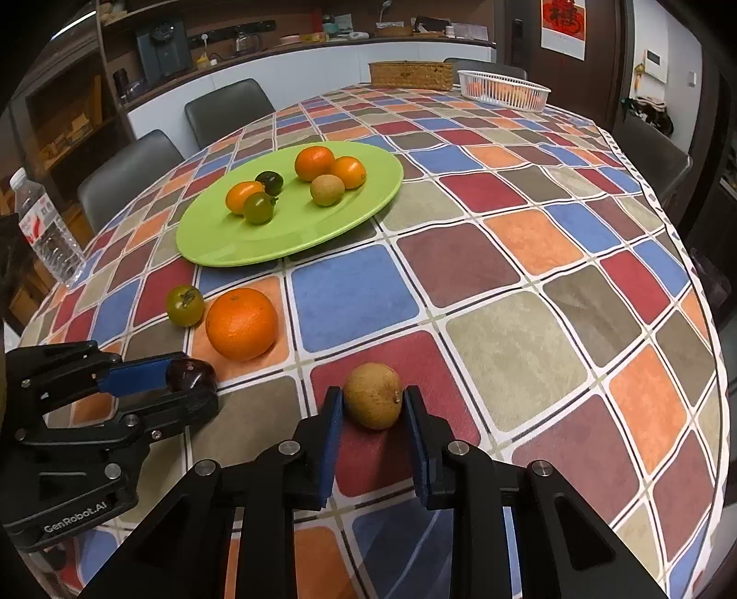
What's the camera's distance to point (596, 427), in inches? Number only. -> 4.2
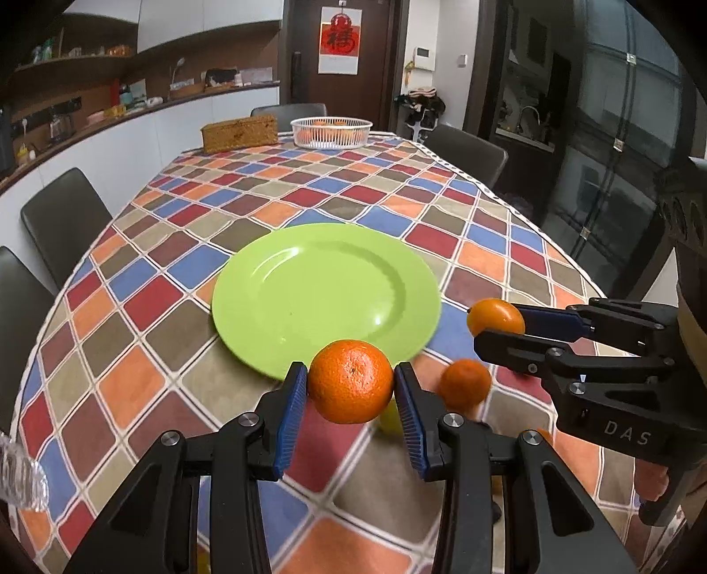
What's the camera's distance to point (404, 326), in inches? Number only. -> 9.2
